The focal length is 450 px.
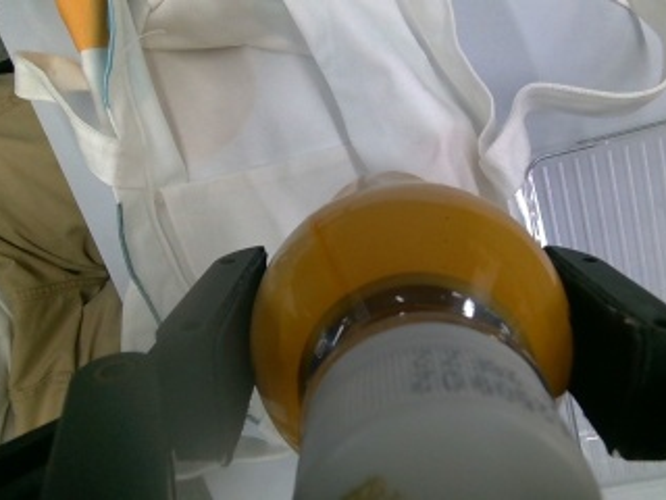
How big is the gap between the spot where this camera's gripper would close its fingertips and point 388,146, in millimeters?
142

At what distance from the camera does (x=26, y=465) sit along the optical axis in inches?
2.59

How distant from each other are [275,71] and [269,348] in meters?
0.248

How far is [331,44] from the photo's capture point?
23.1 cm

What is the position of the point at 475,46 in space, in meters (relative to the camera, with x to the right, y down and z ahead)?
(0.088, -0.126, 0.274)

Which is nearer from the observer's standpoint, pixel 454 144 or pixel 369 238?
pixel 369 238

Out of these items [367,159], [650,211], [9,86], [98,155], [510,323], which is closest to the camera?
[510,323]

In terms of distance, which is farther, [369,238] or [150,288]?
[150,288]

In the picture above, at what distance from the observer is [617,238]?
28.2 cm

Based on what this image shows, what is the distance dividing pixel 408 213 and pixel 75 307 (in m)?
0.477

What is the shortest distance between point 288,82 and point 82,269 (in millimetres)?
317

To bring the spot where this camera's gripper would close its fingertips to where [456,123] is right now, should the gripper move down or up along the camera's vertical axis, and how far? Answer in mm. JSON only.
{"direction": "up", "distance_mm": 70}

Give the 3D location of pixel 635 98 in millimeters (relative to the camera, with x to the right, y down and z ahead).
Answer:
(153, -76, 218)

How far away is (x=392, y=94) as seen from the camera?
0.226 m

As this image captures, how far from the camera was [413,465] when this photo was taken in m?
0.048

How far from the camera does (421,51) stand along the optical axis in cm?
22.9

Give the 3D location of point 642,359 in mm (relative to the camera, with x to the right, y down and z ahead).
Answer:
(49, 17, 68)

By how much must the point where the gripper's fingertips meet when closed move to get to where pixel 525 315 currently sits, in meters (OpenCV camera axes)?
(0.017, 0.005, -0.036)

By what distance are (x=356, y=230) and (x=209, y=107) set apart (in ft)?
0.835

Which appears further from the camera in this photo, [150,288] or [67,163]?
[67,163]

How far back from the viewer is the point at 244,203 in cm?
30.6

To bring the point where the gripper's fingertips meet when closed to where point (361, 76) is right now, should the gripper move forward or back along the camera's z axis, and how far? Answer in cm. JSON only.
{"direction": "forward", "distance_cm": 12.1}

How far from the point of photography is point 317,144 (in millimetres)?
297

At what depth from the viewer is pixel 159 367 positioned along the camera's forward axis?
0.072 meters

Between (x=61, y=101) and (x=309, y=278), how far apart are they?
21.2 centimetres

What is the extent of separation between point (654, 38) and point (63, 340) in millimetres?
536

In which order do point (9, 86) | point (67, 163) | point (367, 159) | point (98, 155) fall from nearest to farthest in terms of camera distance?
point (98, 155), point (367, 159), point (67, 163), point (9, 86)
